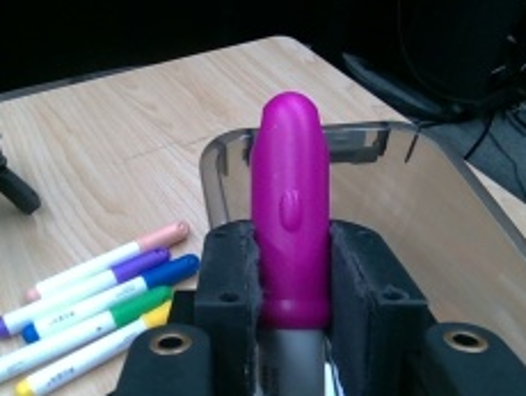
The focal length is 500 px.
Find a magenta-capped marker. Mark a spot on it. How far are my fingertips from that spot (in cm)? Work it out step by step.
Where the fingertips would meet: at (287, 255), depth ≈ 11.2 cm
Magenta-capped marker: at (291, 152), depth ≈ 11.2 cm
Ahead = object depth − fingertip depth = 11.2 − 11.2 = 0.0 cm
Right of the fingertips ≈ 0.1 cm
Down from the fingertips ≈ -2.3 cm
Straight-line distance = √(ahead² + right² + down²) = √(0.0² + 0.1² + (-2.3)²) = 2.3 cm
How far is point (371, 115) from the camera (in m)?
0.57
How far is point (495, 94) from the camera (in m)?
1.66
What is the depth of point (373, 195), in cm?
36.4
